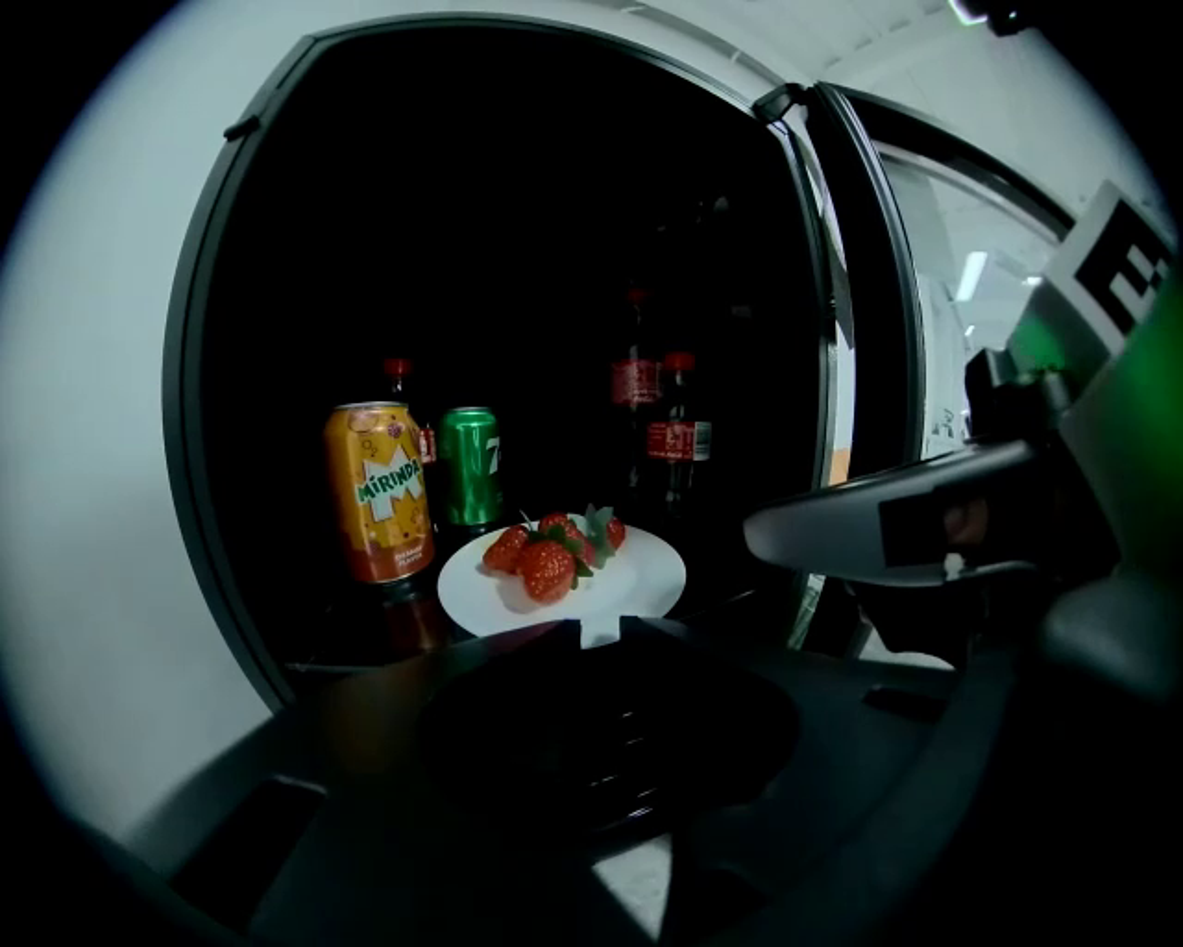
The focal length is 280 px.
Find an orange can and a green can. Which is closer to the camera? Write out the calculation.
Orange can: at (376, 491), depth ~ 12.9 cm
Green can: at (470, 467), depth ~ 22.8 cm
Comparison: 12.9 < 22.8
Closer: orange can
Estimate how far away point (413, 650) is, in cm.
11.4
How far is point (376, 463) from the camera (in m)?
0.128
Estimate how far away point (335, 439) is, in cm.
11.7
